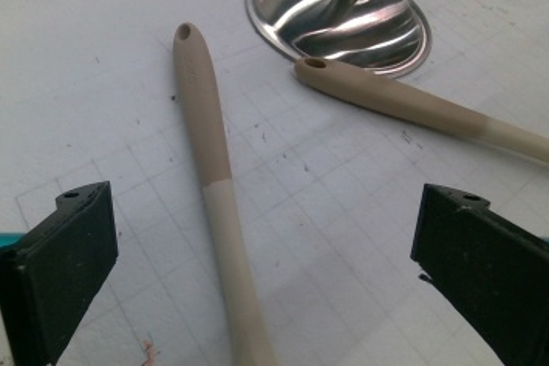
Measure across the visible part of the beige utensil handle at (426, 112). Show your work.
Actual span ≈ 1.7 cm
Endpoints: (423, 123), (432, 95)
Apparent span = √((432 − 423)² + (123 − 95)²) = 29 px
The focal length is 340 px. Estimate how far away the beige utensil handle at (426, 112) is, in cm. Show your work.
Depth = focal length × actual span ÷ apparent span = 340 × 1.7 ÷ 29 = 19.9 cm
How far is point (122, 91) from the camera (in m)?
0.201
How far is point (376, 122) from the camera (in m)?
0.212
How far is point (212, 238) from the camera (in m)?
0.162
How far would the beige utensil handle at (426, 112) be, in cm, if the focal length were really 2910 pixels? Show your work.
Depth = focal length × actual span ÷ apparent span = 2910 × 1.7 ÷ 29 = 170.6 cm
